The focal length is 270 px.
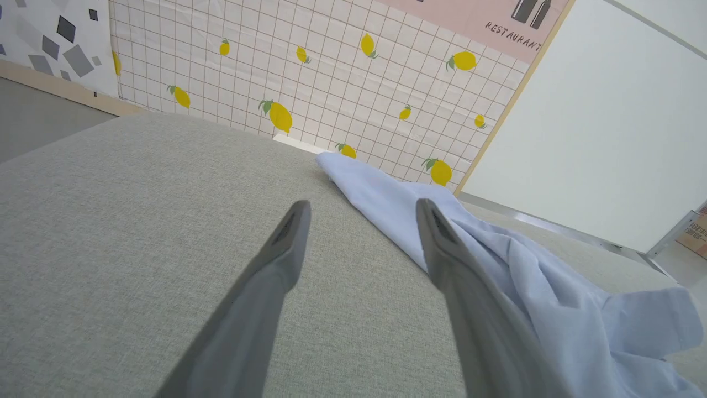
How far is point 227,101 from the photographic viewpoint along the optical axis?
2.999ft

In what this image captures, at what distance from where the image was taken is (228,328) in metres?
0.06

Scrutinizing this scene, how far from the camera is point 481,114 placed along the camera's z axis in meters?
0.86

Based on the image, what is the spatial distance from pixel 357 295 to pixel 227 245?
122 millimetres

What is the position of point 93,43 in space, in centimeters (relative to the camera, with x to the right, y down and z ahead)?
(-86.1, -47.9, 84.5)

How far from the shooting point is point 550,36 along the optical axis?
2.418ft

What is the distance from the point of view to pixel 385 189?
0.35 m

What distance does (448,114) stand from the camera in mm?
866

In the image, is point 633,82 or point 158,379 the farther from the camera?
point 633,82

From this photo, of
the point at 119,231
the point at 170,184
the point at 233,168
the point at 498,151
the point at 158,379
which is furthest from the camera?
the point at 498,151

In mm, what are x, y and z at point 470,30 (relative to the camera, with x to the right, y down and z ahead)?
(330, -445, 746)

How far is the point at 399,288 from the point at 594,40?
1139 millimetres

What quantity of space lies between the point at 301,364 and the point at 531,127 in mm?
1174

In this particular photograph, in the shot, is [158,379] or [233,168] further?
[233,168]

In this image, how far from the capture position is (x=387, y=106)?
873 millimetres

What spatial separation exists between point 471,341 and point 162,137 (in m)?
0.42

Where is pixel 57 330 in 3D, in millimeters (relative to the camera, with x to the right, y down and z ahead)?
(-175, 85, 147)

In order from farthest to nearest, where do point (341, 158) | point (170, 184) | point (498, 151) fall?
point (498, 151)
point (341, 158)
point (170, 184)

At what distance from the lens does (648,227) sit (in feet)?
3.95

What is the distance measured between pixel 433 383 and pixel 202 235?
221mm

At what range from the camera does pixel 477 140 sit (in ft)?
2.95

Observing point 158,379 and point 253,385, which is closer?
point 253,385

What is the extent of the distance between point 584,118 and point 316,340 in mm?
1261
